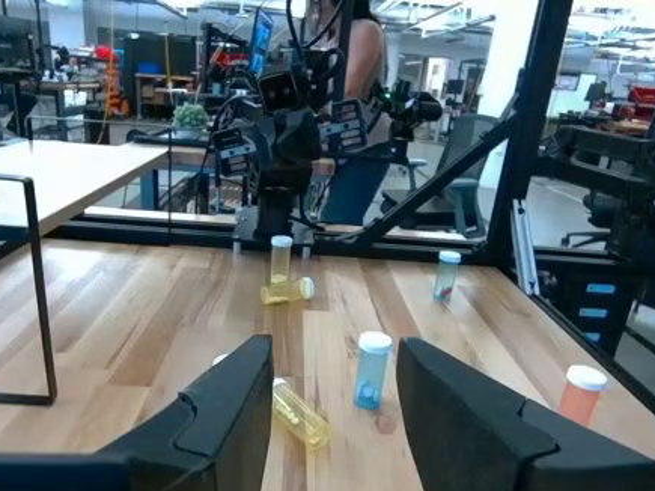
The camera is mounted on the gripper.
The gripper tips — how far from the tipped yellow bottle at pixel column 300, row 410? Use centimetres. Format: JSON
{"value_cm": 29.0}
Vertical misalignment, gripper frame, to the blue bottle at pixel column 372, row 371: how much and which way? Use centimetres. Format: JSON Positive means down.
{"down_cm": 15.1}
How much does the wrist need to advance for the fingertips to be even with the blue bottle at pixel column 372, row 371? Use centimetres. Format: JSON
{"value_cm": 24.7}
